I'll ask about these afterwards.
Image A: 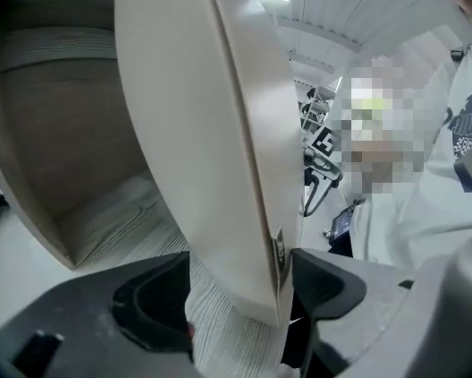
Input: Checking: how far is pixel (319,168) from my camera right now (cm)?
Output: Approximately 26.6 centimeters.
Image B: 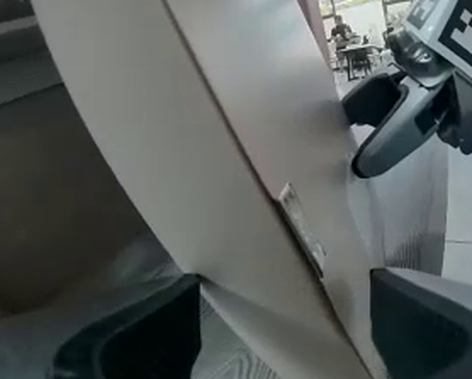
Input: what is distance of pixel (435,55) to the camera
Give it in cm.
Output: Approximately 14.3 centimeters.
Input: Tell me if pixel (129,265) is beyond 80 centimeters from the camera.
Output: No.
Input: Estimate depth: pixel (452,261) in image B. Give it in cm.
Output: Approximately 87.9 centimeters.
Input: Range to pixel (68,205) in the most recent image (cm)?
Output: Approximately 38.1 centimeters.
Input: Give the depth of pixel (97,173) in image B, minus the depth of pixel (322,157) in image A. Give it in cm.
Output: 15.7 centimeters.
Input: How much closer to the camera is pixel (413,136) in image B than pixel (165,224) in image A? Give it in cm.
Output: 7.7 centimeters.
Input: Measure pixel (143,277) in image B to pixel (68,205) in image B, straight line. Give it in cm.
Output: Approximately 16.4 centimeters.
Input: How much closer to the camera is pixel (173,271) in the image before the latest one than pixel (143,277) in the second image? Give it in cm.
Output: 29.7 centimeters.
